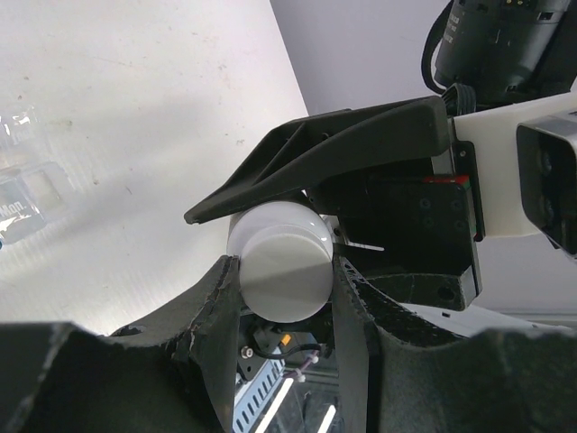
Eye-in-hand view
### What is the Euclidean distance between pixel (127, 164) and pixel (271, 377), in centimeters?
30.5 cm

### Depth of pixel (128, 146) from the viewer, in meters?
0.321 m

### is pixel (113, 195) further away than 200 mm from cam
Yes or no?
Yes

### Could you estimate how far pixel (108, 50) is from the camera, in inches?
12.5 in

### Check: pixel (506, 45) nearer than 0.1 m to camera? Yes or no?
No

